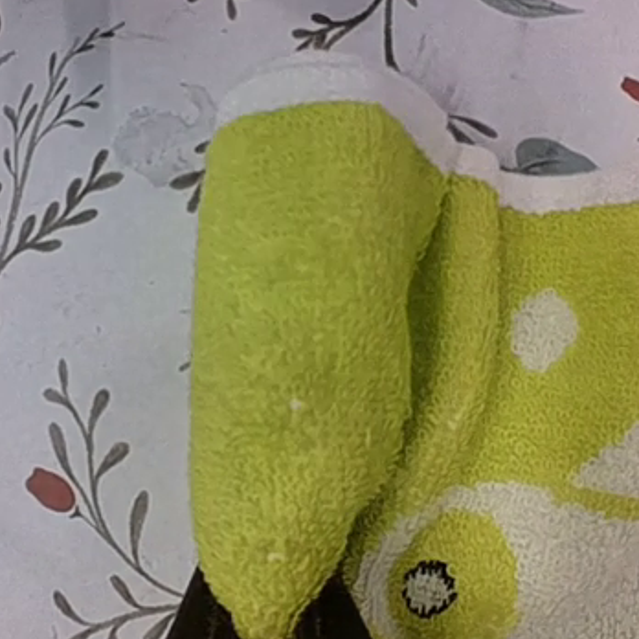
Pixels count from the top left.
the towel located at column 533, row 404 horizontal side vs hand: right
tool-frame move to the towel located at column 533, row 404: right by 41 mm, up by 28 mm and forward by 9 mm
